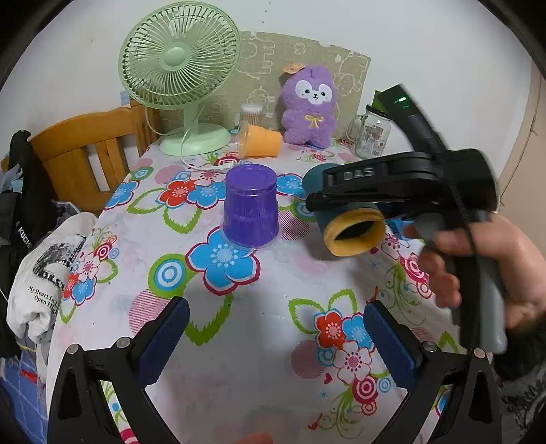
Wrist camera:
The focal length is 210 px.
How far is the purple plush toy at (309,105) located from the purple cup at (250,207)? Use a full sentence.
Between the purple plush toy and the purple cup at (250,207), the distance is 35.1 centimeters.
What is the depth value of the orange cup at (260,140)? Use a full sentence.
The camera sees the orange cup at (260,140) at a depth of 35.8 centimeters.
Would you mind estimating how wide the purple cup at (250,207) is? Use a full sentence.
Width-wise, the purple cup at (250,207) comes in at 5.8 centimeters.
Determine whether the floral tablecloth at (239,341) or the purple plush toy is closer to the camera. Use a full sentence.
The floral tablecloth and the purple plush toy differ in depth, and the closer of them is the floral tablecloth.
How long is the purple cup at (250,207), measured along its longest visible side? Use a full sentence.
In the real world, the longest dimension of the purple cup at (250,207) is about 9.4 centimeters.
Estimate the camera's range to the purple cup at (250,207). Use a full sentence.
The picture puts the purple cup at (250,207) at a depth of 20.2 centimeters.
